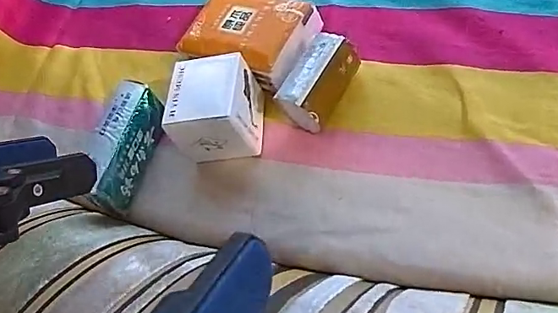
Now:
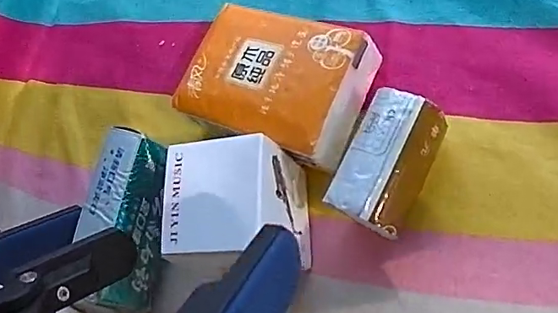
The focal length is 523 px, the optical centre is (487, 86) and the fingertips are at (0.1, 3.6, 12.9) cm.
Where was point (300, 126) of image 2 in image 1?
[264, 54]
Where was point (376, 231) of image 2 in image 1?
[306, 126]
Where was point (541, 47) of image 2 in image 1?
[431, 20]
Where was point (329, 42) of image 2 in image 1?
[288, 7]
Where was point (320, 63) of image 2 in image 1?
[281, 18]
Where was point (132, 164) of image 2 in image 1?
[135, 105]
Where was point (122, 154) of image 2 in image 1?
[129, 97]
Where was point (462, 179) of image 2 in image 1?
[367, 98]
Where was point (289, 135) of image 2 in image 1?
[256, 61]
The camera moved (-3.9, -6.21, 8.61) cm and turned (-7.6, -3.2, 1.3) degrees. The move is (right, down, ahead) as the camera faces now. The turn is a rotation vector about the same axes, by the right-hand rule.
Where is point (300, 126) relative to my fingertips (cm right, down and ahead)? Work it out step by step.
Match in image 1: (264, 54)
Lens distortion: noticeable, but triangulation still works here
With the camera's turn undone = (264, 54) rotated by (7.6, 3.2, -1.3) degrees = (293, -10)
Shift in y = -10 - 126 = -136 px
Pixels from centre = -10 - 86 = -96 px
Depth = (focal length · move down - pixels from centre · move ahead) / shift = (523 · (-6.21) - (-96) · 8.61) / (-136) = (-3247.83 - (-826.56)) / (-136) = -2421.27 / (-136) = 17.8 cm
Right of the camera ≈ -6.7 cm
Down from the camera ≈ 1.4 cm
Offset = (right, down, depth) - fingertips = (-6.7, 1.4, 17.8) - (0.1, 3.6, 12.9) = (-6.8, -2.2, 4.9) cm
Between the fingers? no
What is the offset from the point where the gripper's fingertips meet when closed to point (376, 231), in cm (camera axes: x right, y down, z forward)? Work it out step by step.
Match in image 1: (306, 126)
Lens distortion: small
With the camera's turn undone = (306, 126) rotated by (7.6, 3.2, -1.3) degrees = (339, 60)
Shift in y = 60 - 231 = -171 px
Pixels from centre = 60 - 86 = -26 px
Depth = (focal length · move down - pixels from centre · move ahead) / shift = (523 · (-6.21) - (-26) · 8.61) / (-171) = (-3247.83 - (-223.86)) / (-171) = -3023.97 / (-171) = 17.7 cm
Right of the camera ≈ -3.9 cm
Down from the camera ≈ 5.1 cm
Offset = (right, down, depth) - fingertips = (-3.9, 5.1, 17.7) - (0.1, 3.6, 12.9) = (-4.0, 1.5, 4.8) cm
Between the fingers? no
